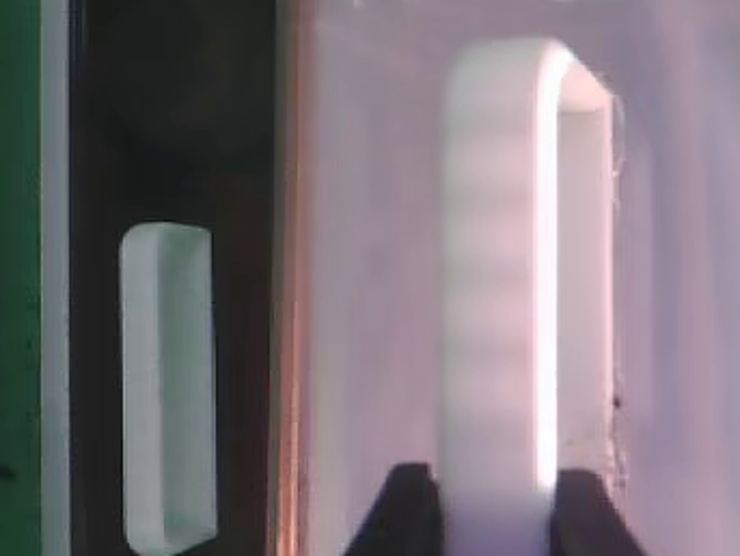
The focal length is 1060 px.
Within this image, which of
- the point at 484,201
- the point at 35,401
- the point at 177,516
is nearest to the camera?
the point at 484,201

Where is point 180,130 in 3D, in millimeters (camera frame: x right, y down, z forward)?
(-61, -48, 352)

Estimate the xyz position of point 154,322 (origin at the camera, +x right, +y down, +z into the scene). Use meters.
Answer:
(-0.062, 0.013, 0.319)

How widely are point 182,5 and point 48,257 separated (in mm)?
94

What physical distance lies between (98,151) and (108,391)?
7.9cm

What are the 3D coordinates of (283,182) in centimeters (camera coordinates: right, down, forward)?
(-2.7, -3.0, 33.4)

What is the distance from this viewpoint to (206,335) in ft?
1.11

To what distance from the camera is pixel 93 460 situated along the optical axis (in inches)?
14.04

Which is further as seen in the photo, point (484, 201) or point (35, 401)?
point (35, 401)

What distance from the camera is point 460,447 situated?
10.6 cm

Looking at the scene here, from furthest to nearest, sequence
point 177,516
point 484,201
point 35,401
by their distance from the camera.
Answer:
point 35,401
point 177,516
point 484,201

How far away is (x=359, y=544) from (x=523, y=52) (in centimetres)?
5.3

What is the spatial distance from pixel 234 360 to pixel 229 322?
1.2 centimetres

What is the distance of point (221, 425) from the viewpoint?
0.34 meters

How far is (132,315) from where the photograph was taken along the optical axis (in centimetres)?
31.9

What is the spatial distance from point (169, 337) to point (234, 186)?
0.05 meters

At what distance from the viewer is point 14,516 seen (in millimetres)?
350

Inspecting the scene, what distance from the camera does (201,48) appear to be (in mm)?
352

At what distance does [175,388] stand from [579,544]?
0.789 feet

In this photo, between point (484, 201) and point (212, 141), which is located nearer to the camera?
point (484, 201)

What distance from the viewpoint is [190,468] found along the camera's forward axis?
0.33 m

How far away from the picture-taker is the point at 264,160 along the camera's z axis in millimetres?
339
